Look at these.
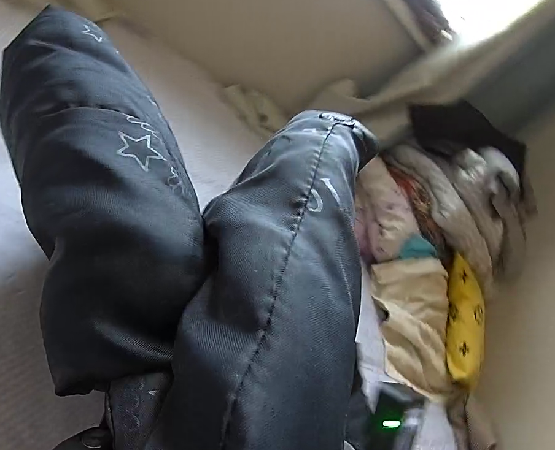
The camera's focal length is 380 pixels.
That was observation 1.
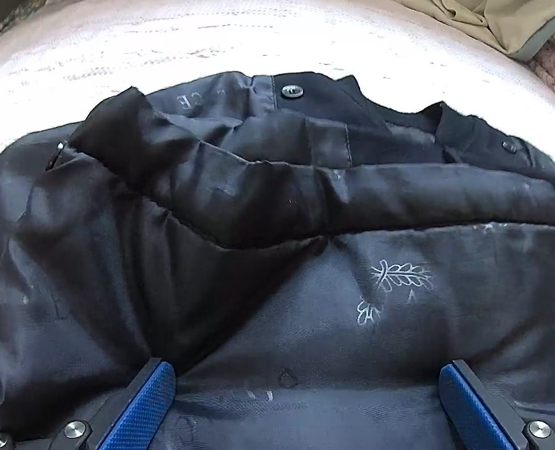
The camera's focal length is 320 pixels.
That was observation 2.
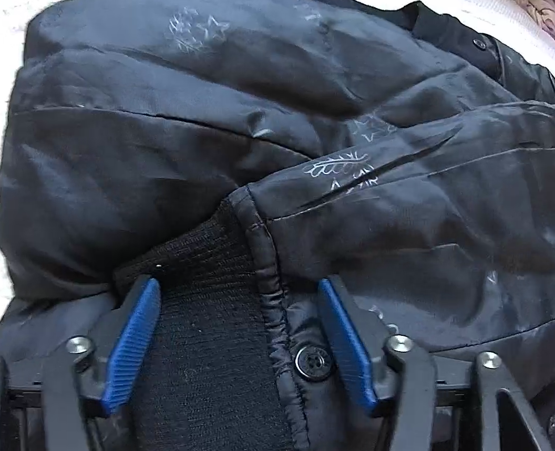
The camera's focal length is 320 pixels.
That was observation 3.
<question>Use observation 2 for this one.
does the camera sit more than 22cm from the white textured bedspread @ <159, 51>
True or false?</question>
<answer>True</answer>
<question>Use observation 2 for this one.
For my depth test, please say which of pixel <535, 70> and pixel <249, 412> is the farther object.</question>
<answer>Pixel <535, 70>, I'd say.</answer>
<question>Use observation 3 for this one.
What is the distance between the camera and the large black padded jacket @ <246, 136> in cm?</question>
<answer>The depth is 11.2cm.</answer>
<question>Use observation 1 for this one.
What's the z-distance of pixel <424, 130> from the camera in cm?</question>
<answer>90.5cm, roughly.</answer>
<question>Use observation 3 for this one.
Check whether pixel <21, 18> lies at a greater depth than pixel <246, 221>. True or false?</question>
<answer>True</answer>
